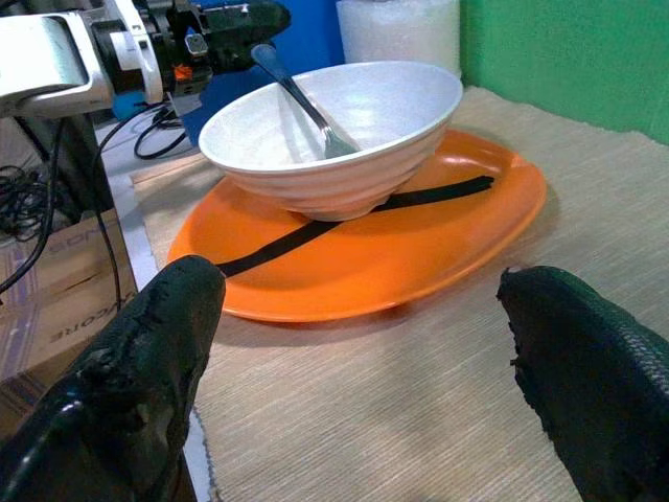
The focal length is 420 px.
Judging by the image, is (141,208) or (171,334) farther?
(141,208)

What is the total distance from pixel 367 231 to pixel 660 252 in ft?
0.487

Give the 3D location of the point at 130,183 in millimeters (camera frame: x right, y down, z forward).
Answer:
(-196, -60, 405)

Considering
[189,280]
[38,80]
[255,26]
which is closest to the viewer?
[189,280]

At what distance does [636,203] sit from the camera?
234 millimetres

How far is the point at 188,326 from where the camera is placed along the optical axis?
7.8cm

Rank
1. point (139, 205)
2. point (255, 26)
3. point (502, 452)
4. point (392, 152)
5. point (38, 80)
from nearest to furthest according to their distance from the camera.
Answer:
1. point (502, 452)
2. point (392, 152)
3. point (38, 80)
4. point (255, 26)
5. point (139, 205)

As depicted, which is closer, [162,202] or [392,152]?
[392,152]

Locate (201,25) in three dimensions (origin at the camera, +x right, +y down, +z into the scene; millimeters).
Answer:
(-89, -148, 282)

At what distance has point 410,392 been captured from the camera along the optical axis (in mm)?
172

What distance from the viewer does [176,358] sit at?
2.80 inches

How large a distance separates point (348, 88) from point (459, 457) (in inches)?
9.46

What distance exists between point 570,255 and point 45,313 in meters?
0.703

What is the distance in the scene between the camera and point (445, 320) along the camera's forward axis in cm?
19.5

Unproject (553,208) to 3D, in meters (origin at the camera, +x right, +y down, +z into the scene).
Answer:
(0.127, -0.022, 0.243)

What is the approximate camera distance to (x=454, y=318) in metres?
0.195

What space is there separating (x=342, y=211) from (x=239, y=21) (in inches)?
6.36

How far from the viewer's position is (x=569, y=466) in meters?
0.076

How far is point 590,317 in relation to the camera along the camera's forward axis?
72 millimetres

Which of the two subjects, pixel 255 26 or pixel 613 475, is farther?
pixel 255 26

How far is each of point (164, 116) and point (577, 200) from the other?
18.86 inches

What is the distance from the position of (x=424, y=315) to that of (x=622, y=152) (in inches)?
7.45

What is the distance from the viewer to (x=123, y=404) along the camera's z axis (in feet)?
0.194
